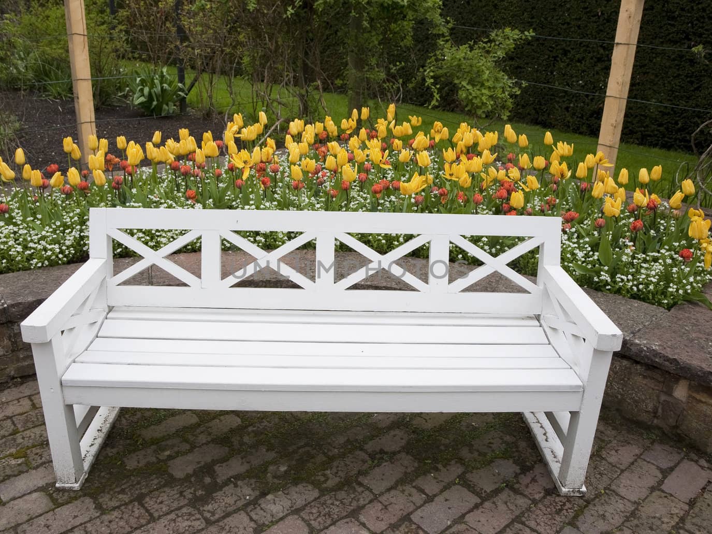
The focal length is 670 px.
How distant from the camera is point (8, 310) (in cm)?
299

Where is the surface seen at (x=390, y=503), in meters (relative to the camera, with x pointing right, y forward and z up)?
(0.13, 2.49, -0.87)

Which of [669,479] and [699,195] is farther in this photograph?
[699,195]

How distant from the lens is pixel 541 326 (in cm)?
288

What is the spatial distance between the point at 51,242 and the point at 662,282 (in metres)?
3.16

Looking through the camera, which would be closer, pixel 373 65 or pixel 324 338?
pixel 324 338

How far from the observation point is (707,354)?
2767mm

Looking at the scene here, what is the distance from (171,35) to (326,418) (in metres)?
7.37

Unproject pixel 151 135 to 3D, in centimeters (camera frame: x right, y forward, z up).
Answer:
(-244, 799, 157)

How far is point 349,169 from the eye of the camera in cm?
349

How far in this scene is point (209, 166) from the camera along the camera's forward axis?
4726 mm

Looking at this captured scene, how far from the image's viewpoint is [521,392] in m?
2.38

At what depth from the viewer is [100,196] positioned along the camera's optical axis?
398cm

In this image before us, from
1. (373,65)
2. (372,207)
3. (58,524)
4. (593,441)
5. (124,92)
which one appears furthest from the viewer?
(124,92)

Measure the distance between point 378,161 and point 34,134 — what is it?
5430 mm

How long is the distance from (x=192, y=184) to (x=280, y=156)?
1278 millimetres

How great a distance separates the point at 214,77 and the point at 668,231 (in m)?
6.68

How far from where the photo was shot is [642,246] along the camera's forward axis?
145 inches

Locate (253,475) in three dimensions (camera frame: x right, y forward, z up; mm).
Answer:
(-397, 2617, -810)

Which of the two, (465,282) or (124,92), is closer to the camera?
(465,282)

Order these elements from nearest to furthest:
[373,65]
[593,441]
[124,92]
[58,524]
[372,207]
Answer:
1. [58,524]
2. [593,441]
3. [372,207]
4. [373,65]
5. [124,92]

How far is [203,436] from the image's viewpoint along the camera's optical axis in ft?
9.39

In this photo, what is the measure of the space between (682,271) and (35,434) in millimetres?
3081
